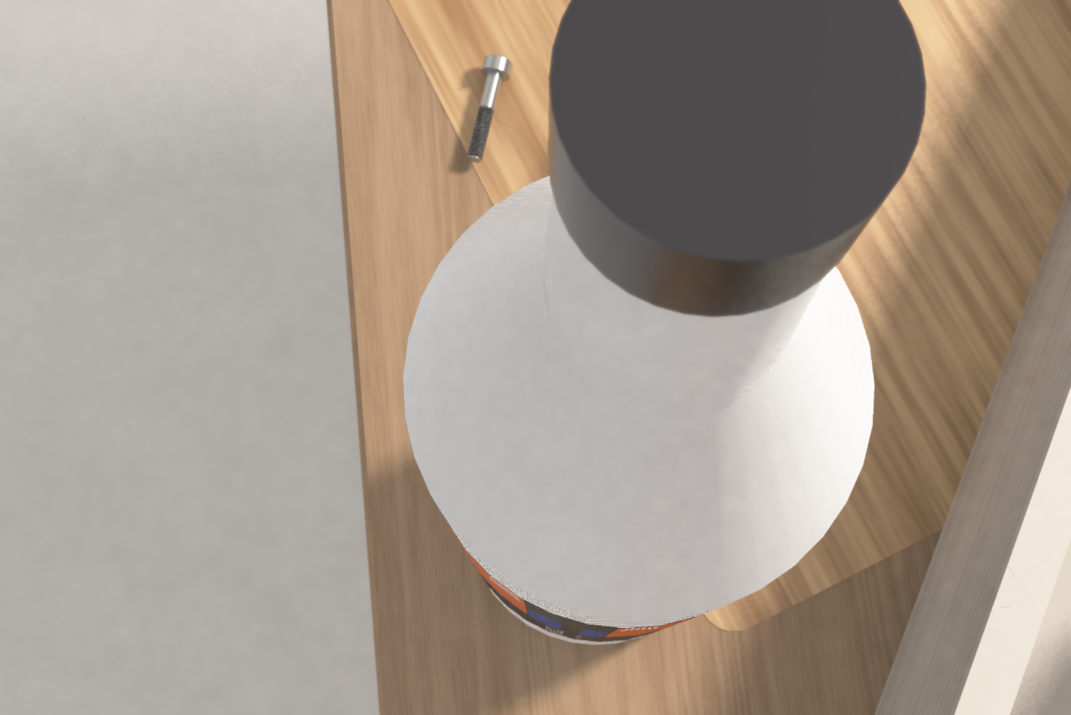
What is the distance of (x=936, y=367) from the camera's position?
1.351 ft

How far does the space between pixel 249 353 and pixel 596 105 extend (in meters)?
1.220

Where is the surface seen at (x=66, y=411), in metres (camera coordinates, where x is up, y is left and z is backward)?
(-0.051, 0.440, -1.285)

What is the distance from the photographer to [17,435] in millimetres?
1281

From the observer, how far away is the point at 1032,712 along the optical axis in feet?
1.267

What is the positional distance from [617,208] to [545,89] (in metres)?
0.334

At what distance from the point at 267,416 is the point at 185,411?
0.077 m

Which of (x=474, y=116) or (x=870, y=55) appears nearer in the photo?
(x=870, y=55)

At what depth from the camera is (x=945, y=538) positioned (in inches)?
15.48

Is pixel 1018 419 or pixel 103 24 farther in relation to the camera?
pixel 103 24

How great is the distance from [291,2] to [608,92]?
1.337 m

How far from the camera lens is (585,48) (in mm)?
110

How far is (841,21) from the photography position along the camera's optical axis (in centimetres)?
11.0

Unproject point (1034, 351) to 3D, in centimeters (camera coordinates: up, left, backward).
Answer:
(0.2, -13.9, -38.2)

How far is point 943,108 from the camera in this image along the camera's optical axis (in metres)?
0.430

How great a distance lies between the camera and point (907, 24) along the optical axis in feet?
0.361

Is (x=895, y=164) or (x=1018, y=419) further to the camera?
(x=1018, y=419)
